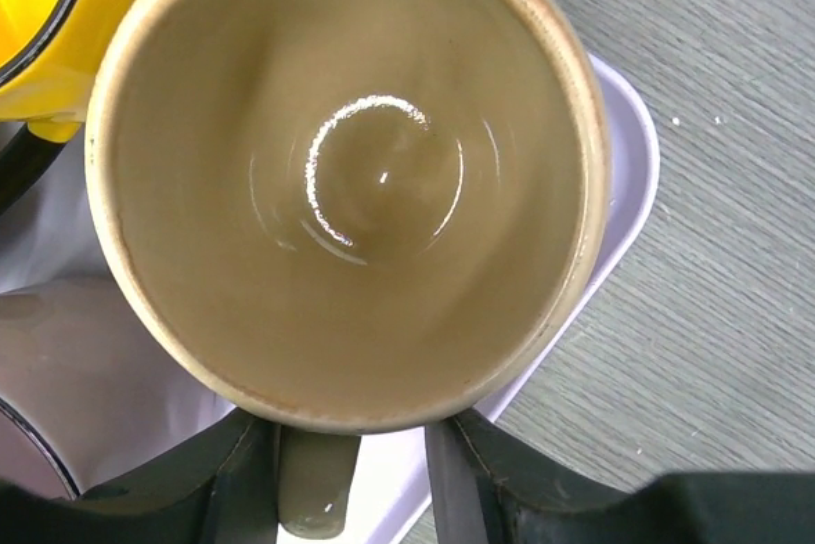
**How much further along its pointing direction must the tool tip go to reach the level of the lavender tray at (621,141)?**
6.1 cm

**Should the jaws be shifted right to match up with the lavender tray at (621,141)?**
Yes

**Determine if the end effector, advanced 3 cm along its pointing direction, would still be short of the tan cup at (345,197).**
No

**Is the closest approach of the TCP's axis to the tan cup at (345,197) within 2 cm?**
No

